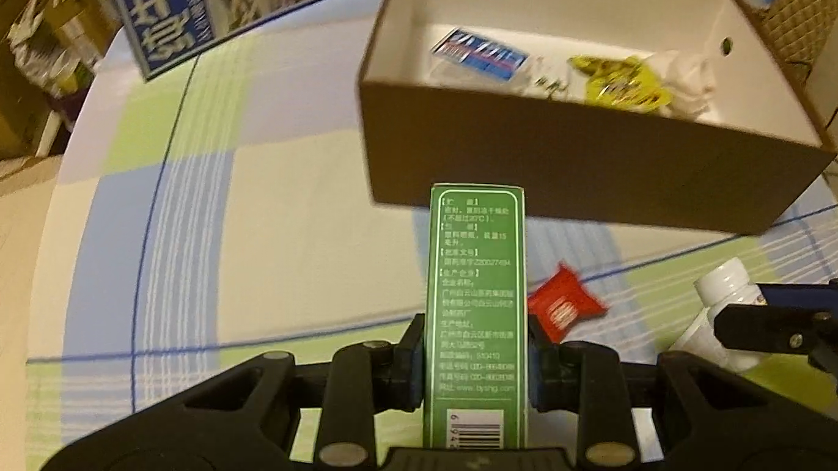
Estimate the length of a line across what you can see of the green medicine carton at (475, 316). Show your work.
Physical span ≈ 2.9 cm
Edge pixels: (425, 315), (526, 317)
Span in pixels = √((526 - 425)² + (317 - 315)²) = 101 px
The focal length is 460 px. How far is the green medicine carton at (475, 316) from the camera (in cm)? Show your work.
Depth = focal length · physical span / span in pixels = 460 · 2.9 / 101 = 13.2 cm
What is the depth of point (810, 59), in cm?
74.1
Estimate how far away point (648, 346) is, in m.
0.293
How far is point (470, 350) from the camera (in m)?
0.126
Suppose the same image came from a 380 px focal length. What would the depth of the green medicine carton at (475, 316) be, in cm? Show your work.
Depth = focal length · physical span / span in pixels = 380 · 2.9 / 101 = 10.9 cm
